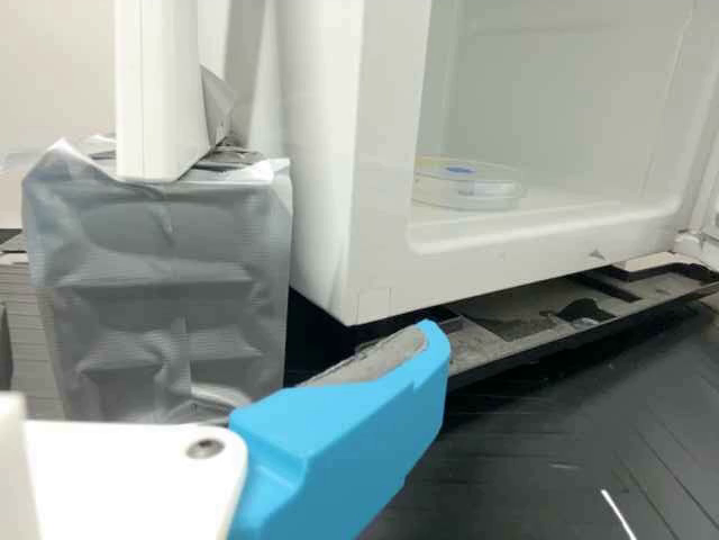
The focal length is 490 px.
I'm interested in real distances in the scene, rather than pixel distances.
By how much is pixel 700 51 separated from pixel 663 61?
25mm

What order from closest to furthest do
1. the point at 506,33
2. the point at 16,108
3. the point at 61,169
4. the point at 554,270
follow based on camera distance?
the point at 61,169, the point at 554,270, the point at 506,33, the point at 16,108

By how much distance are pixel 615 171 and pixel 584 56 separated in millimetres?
108

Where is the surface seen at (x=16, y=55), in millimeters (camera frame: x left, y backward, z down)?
(643, -913, -396)

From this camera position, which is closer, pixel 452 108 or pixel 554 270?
pixel 554 270

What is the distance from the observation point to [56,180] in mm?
182

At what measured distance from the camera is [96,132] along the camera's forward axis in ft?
3.162

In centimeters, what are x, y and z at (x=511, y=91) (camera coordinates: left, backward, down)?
(-14.8, -49.4, -17.9)

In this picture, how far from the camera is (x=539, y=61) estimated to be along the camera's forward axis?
1.537 feet

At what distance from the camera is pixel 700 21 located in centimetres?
35.5

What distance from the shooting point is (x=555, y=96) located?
0.455 meters

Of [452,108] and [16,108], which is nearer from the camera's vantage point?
[452,108]

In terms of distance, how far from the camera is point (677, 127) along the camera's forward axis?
371mm

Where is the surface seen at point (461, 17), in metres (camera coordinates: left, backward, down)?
(-0.106, -0.538, -0.275)

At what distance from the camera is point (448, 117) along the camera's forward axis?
0.570 meters

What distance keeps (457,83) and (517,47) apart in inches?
3.17

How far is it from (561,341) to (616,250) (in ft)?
0.314

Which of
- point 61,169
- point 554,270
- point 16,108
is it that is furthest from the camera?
point 16,108

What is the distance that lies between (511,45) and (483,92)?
0.167ft

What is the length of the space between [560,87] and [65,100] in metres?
0.907

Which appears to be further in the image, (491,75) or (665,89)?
(491,75)

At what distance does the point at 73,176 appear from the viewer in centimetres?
18.3

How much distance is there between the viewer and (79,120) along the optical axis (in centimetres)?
95.6
